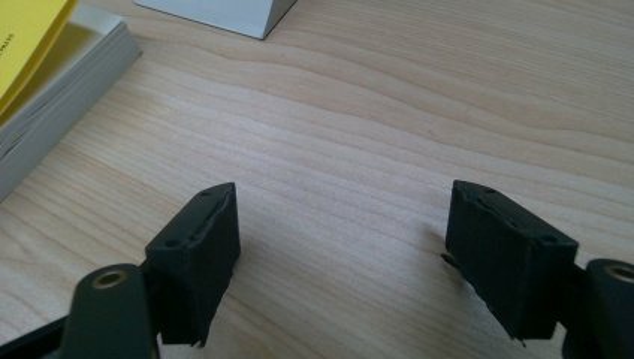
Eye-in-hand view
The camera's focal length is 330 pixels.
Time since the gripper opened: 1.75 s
Prompt: Which lies at the greater depth: the surface at [172, 54] or the surface at [589, 199]?
Response: the surface at [172, 54]

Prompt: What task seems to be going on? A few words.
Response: None clear; the open gripper is empty.

Prompt: Distance from camera: which is greater, the surface at [495, 156] or the surface at [343, 316]?
Response: the surface at [495, 156]

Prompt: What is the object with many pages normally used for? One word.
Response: Reading

Prompt: Find the depth of the spot at [225, 15]. [metres]
Response: about 0.159 m

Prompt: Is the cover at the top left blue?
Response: No, it's yellow.

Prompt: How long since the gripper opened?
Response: 1.75 seconds

